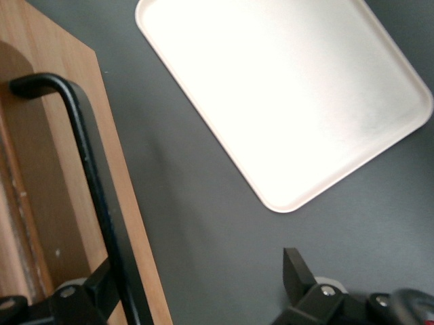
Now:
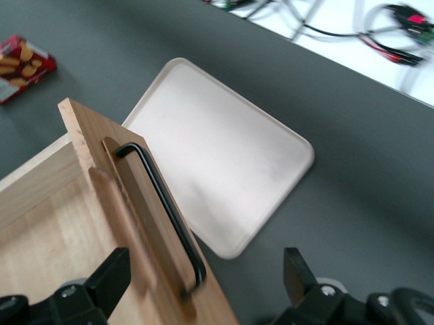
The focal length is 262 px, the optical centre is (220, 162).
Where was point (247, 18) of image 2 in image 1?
out of view
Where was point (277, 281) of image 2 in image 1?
[327, 250]
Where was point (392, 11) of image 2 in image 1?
out of view
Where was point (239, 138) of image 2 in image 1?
[336, 61]
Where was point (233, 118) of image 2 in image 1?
[338, 30]
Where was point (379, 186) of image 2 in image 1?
out of view
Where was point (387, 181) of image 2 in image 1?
out of view
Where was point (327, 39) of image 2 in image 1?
out of view
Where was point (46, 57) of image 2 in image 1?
out of view
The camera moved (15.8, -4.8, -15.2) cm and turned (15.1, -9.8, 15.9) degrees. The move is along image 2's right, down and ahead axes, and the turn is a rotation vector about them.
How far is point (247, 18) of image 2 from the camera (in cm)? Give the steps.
In image 1: out of view, so can't triangulate
Depth ≈ 56.8 cm
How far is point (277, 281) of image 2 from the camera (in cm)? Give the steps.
In image 1: (327, 250)
Lens distortion: small
Corrected for the turn = (327, 250) rotated by (-15.1, 9.8, -15.9) degrees = (439, 300)
Disparity in x = 439 - 277 = 162 px
Pixels from centre = 439 - 220 = 219 px
Depth = (focal length × move right - pixels from centre × move ahead) / disparity = (262 × 15.8 - 219 × (-15.2)) / 162 = (4139.6 - (-3328.8)) / 162 = 7468.4 / 162 = 46.1 cm
